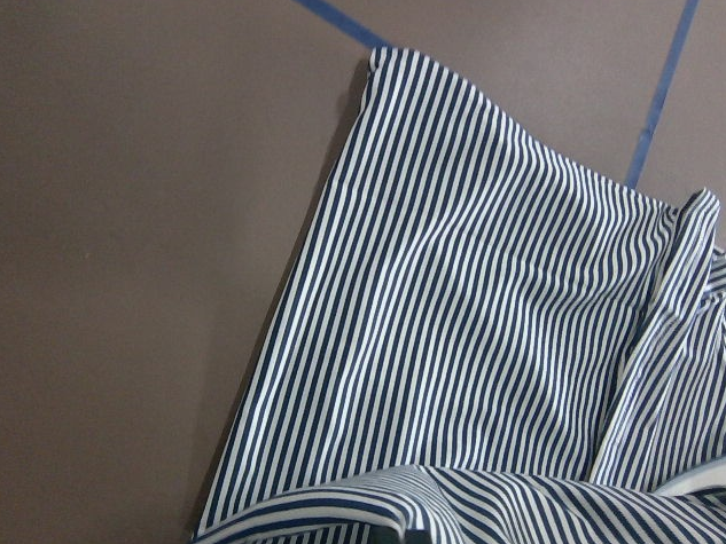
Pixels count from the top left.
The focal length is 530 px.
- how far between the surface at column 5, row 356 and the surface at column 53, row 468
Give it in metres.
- 0.058 metres
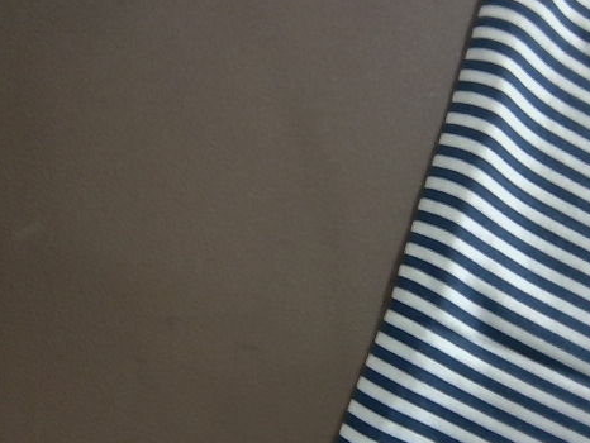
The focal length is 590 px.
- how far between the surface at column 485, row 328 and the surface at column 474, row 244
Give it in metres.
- 0.023 metres
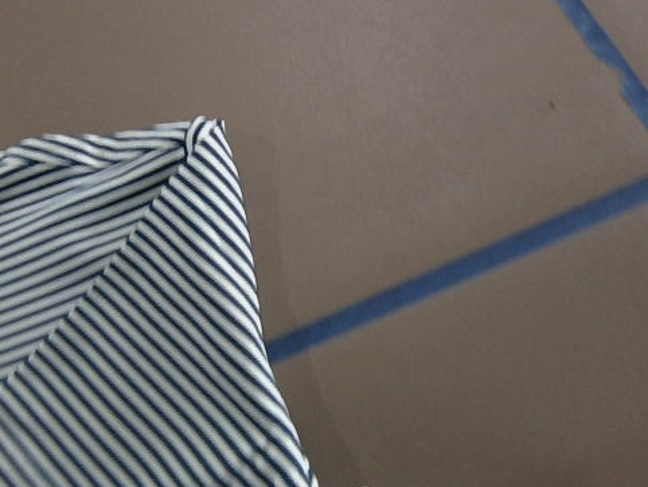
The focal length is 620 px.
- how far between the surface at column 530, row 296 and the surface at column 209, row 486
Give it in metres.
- 0.143 metres
